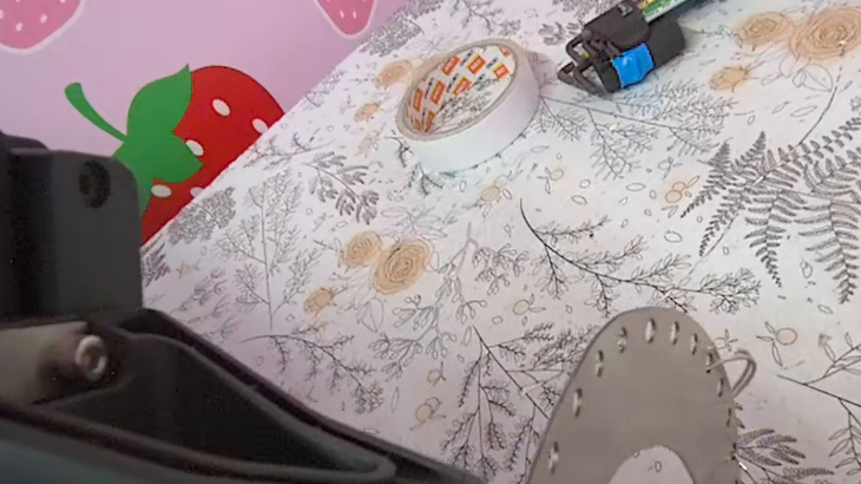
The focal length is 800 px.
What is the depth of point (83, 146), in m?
0.608
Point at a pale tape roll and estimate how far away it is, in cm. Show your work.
Location: (475, 95)
Endpoints: (400, 132), (535, 79)
Size in pixels = sqrt((535 - 400)^2 + (132 - 79)^2) = 145 px
True size ≈ 9.3 cm
Distance = focal length * true size / size in pixels = 800 * 9.3 / 145 = 51.3 cm
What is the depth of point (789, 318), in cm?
33.4
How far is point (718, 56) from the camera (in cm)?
45.3
